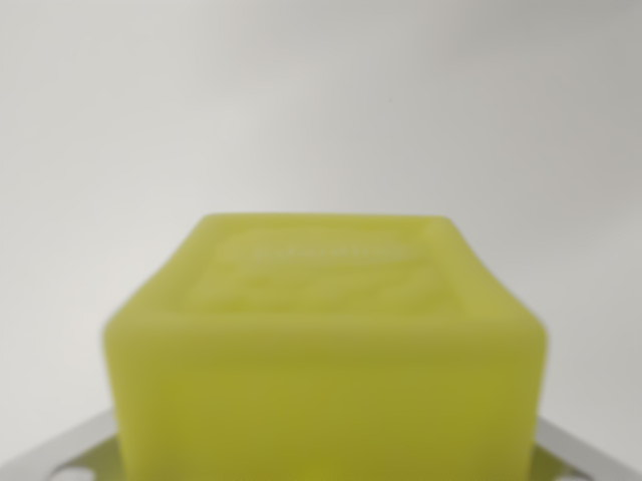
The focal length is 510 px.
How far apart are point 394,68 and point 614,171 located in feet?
0.450

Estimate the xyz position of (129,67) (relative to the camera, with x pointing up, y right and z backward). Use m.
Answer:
(0.094, -0.107, -0.275)

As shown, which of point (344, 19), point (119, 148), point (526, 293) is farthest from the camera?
point (526, 293)

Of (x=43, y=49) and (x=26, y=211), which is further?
(x=26, y=211)

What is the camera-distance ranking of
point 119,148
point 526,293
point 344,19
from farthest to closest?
point 526,293, point 119,148, point 344,19

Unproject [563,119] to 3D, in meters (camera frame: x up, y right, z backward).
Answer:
(0.067, 0.129, -0.281)

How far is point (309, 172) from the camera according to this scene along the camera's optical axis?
0.291 m

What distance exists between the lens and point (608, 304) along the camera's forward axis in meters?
0.313

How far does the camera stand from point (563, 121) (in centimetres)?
28.1

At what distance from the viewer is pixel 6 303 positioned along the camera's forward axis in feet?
1.042

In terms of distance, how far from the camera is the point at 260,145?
28.7 cm

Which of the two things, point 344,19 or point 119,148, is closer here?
point 344,19

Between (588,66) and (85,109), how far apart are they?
27.3 centimetres

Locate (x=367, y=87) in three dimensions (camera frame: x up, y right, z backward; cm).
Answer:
(8.4, 2.1, -27.8)

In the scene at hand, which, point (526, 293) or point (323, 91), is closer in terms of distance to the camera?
point (323, 91)

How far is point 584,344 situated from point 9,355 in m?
0.365

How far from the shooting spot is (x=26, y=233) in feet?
0.998

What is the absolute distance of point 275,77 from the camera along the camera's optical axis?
27.6 centimetres

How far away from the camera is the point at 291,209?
0.295m

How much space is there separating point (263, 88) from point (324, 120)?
3.7 centimetres

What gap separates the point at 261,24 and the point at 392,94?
0.079 m

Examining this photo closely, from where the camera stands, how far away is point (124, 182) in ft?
0.965

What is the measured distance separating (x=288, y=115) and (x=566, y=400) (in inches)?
9.90
